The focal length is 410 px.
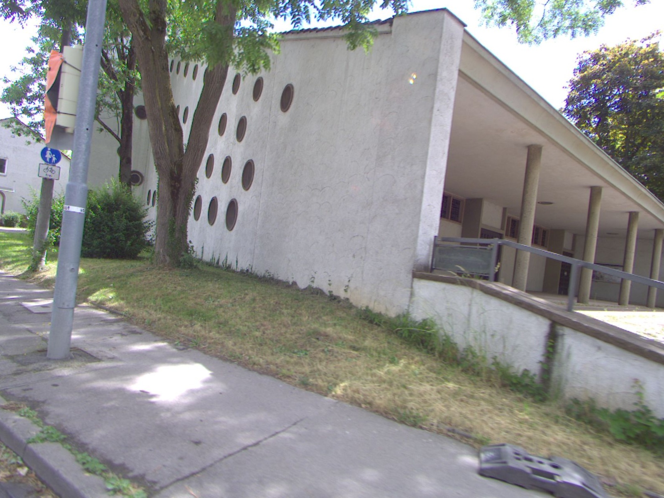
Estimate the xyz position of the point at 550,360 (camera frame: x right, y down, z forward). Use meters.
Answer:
(2.19, 1.08, 4.14)

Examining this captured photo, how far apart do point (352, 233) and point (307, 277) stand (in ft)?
5.52

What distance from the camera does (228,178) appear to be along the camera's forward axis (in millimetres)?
13322

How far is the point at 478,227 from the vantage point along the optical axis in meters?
17.1

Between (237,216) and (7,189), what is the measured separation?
105ft

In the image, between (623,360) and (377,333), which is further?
(377,333)

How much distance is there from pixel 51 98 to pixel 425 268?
16.4ft

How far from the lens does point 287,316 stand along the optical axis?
6.07 m

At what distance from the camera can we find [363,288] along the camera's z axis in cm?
670

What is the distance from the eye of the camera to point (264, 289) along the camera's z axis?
305 inches

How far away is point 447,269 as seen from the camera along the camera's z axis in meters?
5.74

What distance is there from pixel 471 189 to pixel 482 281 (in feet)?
37.9

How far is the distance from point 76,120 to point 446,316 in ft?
15.4

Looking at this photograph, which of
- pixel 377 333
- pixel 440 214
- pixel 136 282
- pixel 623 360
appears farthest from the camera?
pixel 136 282

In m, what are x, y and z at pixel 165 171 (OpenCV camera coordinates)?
(-3.67, -1.63, 8.95)

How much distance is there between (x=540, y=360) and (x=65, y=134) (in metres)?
5.59

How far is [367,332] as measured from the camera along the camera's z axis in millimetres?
5691

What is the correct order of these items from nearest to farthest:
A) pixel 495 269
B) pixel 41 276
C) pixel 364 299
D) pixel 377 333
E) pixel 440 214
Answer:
pixel 495 269
pixel 377 333
pixel 440 214
pixel 364 299
pixel 41 276

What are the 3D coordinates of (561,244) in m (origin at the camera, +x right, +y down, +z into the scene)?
(12.90, -0.21, 23.34)

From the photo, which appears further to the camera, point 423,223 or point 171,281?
point 171,281

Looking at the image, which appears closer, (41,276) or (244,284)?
(244,284)

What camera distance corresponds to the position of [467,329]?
4.96m

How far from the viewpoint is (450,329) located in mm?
5163
